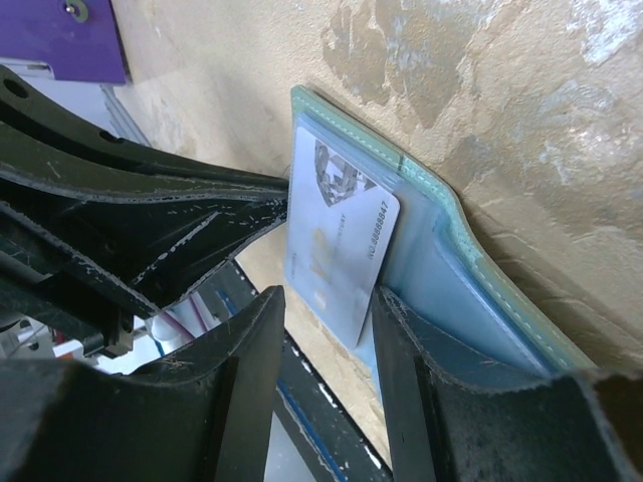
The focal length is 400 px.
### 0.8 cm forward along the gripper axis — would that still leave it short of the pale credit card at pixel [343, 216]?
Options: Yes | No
Yes

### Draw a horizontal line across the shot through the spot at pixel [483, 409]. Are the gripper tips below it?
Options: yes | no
no

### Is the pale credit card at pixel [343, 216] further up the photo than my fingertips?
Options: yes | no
yes

